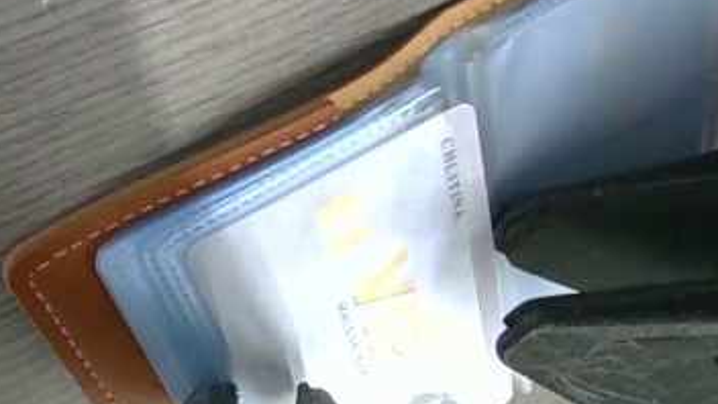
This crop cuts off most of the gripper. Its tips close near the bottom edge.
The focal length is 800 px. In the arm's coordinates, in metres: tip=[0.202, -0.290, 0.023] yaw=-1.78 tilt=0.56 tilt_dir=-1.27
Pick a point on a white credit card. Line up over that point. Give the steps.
White credit card: at (355, 288)
Going straight down, the gripper lands at: (257, 391)
Error right in the image ≈ 0.019 m
Error up in the image ≈ 0.017 m
Image right, in the arm's axes = (cos(yaw), sin(yaw)) = (cos(-1.78), sin(-1.78)) = (-0.208, -0.978)
Image up, in the arm's axes = (-sin(yaw), cos(yaw)) = (0.978, -0.208)
Move = error right × image right + error up × image up = 0.019 × (-0.208, -0.978) + 0.017 × (0.978, -0.208) = (0.013, -0.022) m
Goal = tip + move = (0.202, -0.290) + (0.013, -0.022) = (0.215, -0.312) m
Distance to move = √(0.013² + (-0.022)²) = 0.026 m
Lined up before the move (within 0.02 m)? 0.026 ≥ 0.02, so no
